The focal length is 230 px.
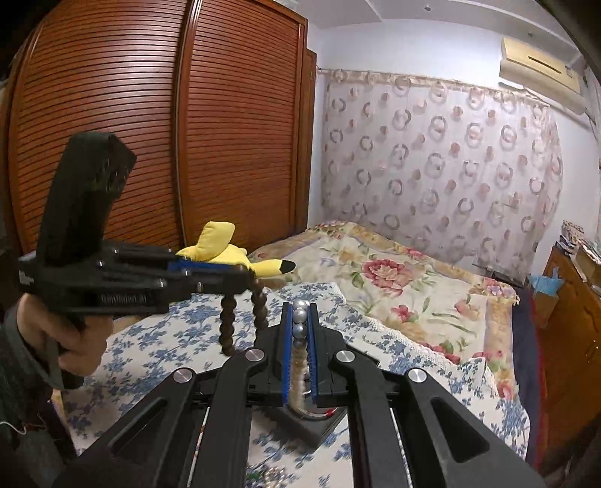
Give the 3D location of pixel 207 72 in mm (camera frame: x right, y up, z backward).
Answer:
(-367, 726, -660)

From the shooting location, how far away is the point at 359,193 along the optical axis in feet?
6.883

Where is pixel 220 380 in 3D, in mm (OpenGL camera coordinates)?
(-26, -41, -64)

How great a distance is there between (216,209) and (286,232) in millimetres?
565

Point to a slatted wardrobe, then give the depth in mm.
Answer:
(150, 131), 629 mm

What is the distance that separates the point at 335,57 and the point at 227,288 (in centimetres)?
253.0

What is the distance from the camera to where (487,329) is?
0.688 metres

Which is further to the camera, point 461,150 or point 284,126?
point 461,150

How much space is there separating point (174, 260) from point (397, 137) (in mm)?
2044

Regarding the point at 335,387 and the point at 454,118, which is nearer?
the point at 335,387

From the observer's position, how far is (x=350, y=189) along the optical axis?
2.138m

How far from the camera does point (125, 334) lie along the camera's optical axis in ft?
1.049

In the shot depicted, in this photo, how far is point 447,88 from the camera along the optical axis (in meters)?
1.229

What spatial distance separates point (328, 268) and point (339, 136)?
4.984ft

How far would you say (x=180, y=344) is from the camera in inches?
12.90

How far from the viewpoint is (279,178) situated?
124.5 centimetres

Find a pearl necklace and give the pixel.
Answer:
(299, 330)

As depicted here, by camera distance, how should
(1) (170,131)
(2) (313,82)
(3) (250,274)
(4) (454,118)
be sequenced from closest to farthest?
(3) (250,274) → (1) (170,131) → (4) (454,118) → (2) (313,82)

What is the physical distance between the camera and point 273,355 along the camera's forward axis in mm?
84

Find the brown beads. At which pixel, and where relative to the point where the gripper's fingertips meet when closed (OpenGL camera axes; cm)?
[259,304], offset (-3.8, -1.1, -8.1)
